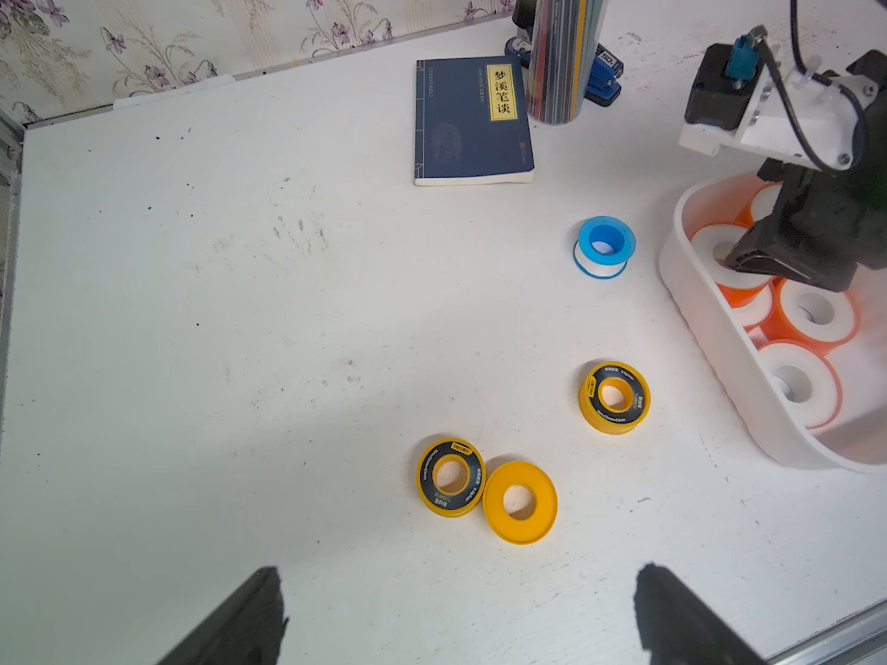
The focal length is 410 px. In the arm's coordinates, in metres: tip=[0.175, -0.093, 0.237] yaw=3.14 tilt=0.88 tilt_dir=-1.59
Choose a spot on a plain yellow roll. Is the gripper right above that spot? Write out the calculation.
Plain yellow roll: at (519, 501)
Spot straight below the gripper: (469, 560)
Error right in the image ≈ 0.040 m
Error up in the image ≈ 0.039 m
Image right, in the arm's axes = (cos(yaw), sin(yaw)) = (cos(3.14), sin(3.14)) = (-1.000, 0.002)
Image up, in the arm's axes = (-sin(yaw), cos(yaw)) = (-0.002, -1.000)
Move = error right * image right + error up * image up = 0.040 * (-1.000, 0.002) + 0.039 * (-0.002, -1.000) = (-0.040, -0.039) m
Target = tip + move = (0.175, -0.093) + (-0.040, -0.039) = (0.135, -0.132) m
Distance to move = sqrt((-0.040)^2 + (-0.039)^2) = 0.056 m
Lined up (within 0.02 m)? 0.056 >= 0.02, so no
